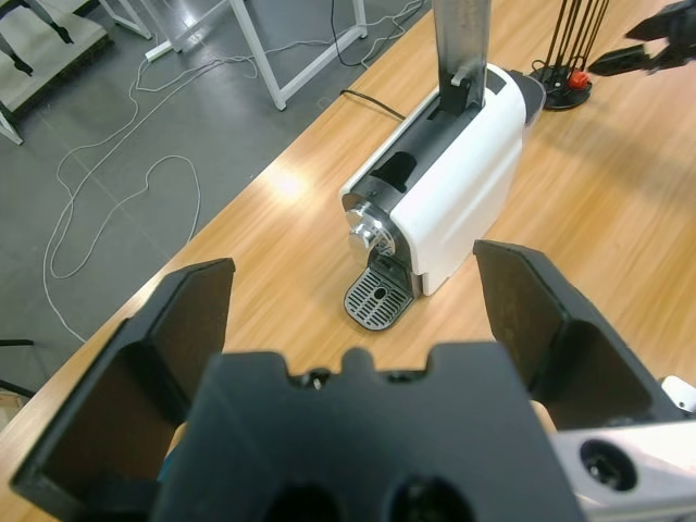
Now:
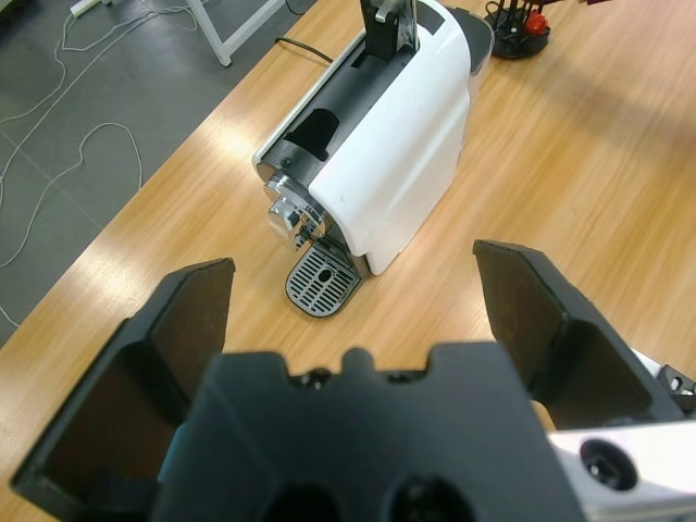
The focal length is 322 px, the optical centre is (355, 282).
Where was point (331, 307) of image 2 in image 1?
[385, 322]
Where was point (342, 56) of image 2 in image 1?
[418, 110]
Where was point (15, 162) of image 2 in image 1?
[86, 185]
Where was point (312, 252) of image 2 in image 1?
[369, 272]
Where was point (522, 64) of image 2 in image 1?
[565, 114]
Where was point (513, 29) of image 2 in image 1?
[557, 84]
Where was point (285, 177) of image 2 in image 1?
[368, 205]
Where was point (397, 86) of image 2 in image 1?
[465, 135]
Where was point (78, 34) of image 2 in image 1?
[151, 76]
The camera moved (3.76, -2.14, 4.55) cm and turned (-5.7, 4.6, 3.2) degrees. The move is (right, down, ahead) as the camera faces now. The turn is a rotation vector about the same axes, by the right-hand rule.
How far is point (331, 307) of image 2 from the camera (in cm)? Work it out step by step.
Match in image 1: (385, 322)
Lens distortion: small
Corrected for the turn = (385, 322) rotated by (5.7, -4.6, -3.2) degrees = (360, 289)
Disparity in x = 360 - 331 = 29 px
Pixels from centre = 360 - 355 = 5 px
Depth = (focal length * move right - pixels from centre * move ahead) / disparity = (322 * 3.76 - 5 * 4.55) / 29 = (1210.72 - 22.75) / 29 = 1187.97 / 29 = 41.0 cm
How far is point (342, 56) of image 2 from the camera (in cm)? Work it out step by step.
Match in image 1: (418, 110)
Lens distortion: small
Corrected for the turn = (418, 110) rotated by (5.7, -4.6, -3.2) degrees = (383, 66)
Disparity in x = 383 - 342 = 41 px
Pixels from centre = 383 - 355 = 28 px
Depth = (focal length * move right - pixels from centre * move ahead) / disparity = (322 * 3.76 - 28 * 4.55) / 41 = (1210.72 - 127.4) / 41 = 1083.32 / 41 = 26.4 cm
